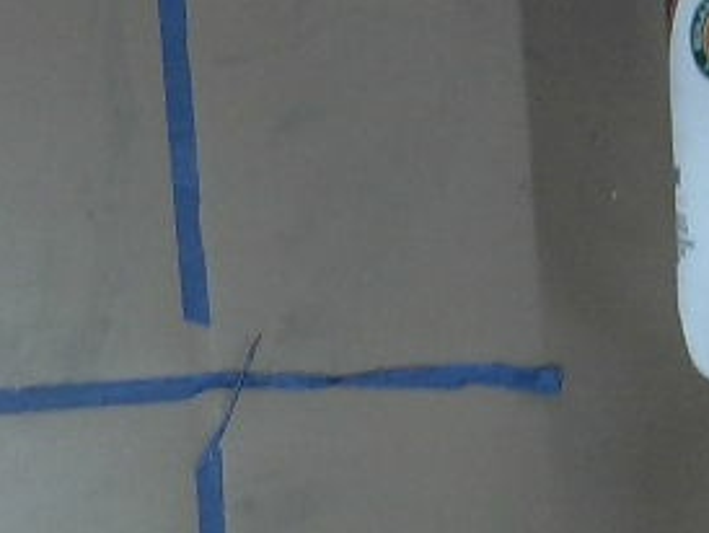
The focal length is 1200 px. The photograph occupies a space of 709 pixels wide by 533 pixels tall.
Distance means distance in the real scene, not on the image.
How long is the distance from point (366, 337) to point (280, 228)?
0.173ft

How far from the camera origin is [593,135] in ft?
1.48

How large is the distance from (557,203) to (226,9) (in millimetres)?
142

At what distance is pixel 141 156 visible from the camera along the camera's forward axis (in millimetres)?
439

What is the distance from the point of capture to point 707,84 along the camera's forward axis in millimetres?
397

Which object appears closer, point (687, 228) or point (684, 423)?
point (687, 228)

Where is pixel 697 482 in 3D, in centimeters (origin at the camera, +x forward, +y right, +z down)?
(47.5, 13.2, 8.4)

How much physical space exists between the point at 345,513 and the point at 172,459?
70mm

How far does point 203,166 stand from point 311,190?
41 mm

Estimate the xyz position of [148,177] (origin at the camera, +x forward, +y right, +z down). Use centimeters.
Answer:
(44.0, -7.6, -3.3)

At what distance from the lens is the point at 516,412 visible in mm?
465

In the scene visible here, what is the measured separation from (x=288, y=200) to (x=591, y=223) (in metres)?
0.11

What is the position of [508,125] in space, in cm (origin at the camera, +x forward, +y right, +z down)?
(44.7, 5.7, -5.2)

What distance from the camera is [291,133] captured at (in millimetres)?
441

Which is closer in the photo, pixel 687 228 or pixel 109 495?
pixel 687 228

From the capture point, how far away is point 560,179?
45.2cm

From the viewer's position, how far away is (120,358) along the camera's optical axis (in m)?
0.45

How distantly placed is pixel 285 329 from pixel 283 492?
0.06 meters

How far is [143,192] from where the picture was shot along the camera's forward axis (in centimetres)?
44.1

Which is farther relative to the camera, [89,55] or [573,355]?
[573,355]

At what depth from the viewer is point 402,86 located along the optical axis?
17.39 inches
